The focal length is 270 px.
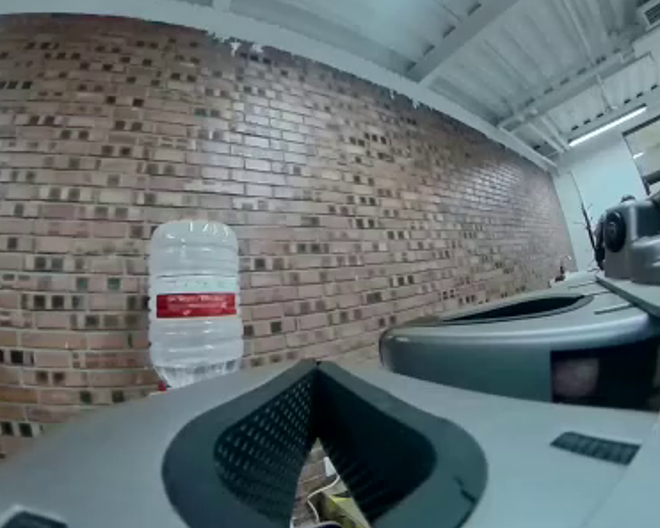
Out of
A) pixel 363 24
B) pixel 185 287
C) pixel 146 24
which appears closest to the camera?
pixel 185 287

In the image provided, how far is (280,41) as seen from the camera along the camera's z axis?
1.321m

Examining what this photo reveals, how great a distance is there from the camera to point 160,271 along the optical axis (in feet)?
2.010

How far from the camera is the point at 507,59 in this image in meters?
1.664

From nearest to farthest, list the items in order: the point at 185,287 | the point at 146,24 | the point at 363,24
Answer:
1. the point at 185,287
2. the point at 146,24
3. the point at 363,24

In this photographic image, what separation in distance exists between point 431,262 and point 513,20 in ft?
6.457

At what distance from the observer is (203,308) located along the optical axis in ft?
2.008

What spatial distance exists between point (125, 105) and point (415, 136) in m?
1.875

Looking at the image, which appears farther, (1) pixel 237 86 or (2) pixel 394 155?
(2) pixel 394 155

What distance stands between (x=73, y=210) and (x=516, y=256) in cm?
292.8

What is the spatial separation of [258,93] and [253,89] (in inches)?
1.41

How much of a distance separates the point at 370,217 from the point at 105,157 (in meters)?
1.242

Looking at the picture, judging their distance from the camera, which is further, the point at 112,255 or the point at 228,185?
the point at 228,185

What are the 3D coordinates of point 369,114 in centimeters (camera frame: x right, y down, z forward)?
(27.6, -101.3, 163.9)

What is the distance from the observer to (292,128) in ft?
4.195

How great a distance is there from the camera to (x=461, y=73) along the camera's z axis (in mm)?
1828

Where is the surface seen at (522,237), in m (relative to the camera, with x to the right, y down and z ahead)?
(1.884, -0.204, 2.322)

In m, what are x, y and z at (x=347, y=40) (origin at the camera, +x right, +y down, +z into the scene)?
(0.137, -1.564, 1.485)

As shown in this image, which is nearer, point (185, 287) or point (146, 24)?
point (185, 287)

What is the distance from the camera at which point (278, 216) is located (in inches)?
44.11

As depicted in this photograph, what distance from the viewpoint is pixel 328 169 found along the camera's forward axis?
4.335 feet

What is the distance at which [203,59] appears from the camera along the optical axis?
1107 mm

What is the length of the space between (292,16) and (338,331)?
1.868 meters
